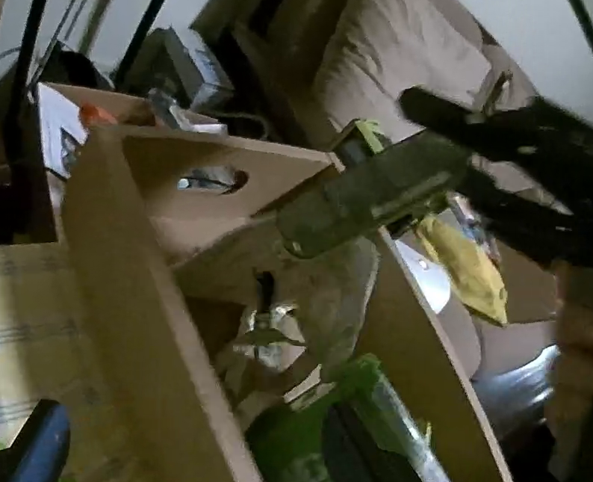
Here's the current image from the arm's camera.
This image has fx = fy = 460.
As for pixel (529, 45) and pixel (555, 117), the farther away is pixel (529, 45).
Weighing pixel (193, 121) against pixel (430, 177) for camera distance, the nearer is pixel (430, 177).
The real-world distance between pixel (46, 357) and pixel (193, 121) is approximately 57 cm.
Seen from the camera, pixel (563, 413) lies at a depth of 18 cm.
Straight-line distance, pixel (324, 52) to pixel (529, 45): 111 cm.
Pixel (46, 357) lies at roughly 24 cm from the camera.
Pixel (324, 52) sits 85 cm from the camera.
